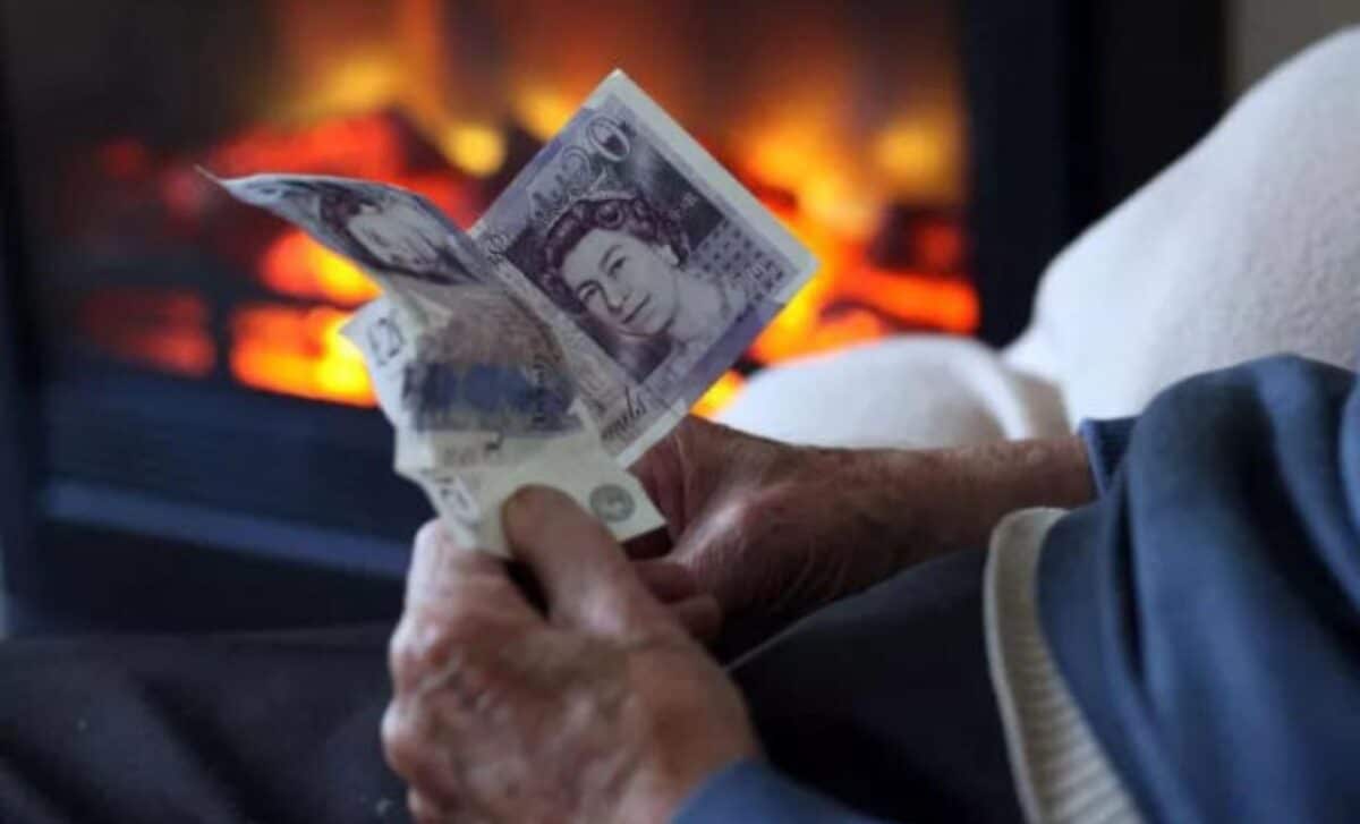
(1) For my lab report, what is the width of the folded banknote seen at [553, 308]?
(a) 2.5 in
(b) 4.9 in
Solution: b
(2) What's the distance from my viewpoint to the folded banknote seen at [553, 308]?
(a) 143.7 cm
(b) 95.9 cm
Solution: b
